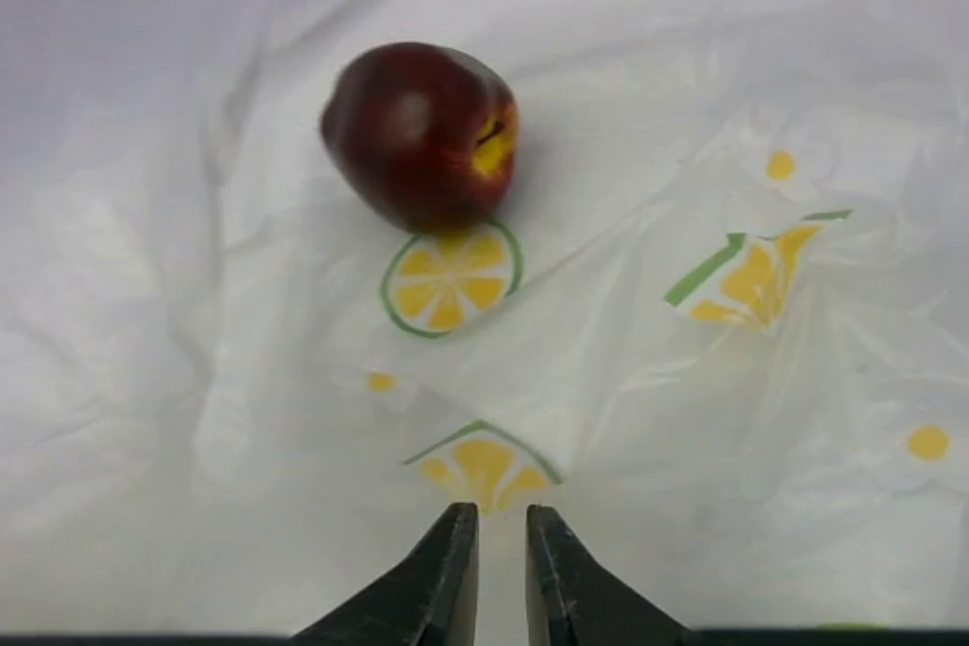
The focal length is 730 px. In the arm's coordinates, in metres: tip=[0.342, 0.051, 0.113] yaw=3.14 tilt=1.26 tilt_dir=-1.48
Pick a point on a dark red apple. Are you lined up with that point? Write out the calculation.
Dark red apple: at (419, 127)
Spot straight below the gripper: (595, 598)
Gap right in the picture: about -0.048 m
Gap up in the picture: about 0.167 m
Picture right, in the arm's axes = (cos(yaw), sin(yaw)) = (cos(3.14), sin(3.14)) = (-1.000, 0.002)
Picture up, in the arm's axes = (-sin(yaw), cos(yaw)) = (-0.002, -1.000)
Move = gap right * picture right + gap up * picture up = -0.048 * (-1.000, 0.002) + 0.167 * (-0.002, -1.000) = (0.048, -0.167) m
Goal = tip + move = (0.342, 0.051) + (0.048, -0.167) = (0.390, -0.116) m
Length of the move = sqrt(0.048^2 + (-0.167)^2) = 0.174 m
Lined up (within 0.02 m)? 0.174 >= 0.02, so no
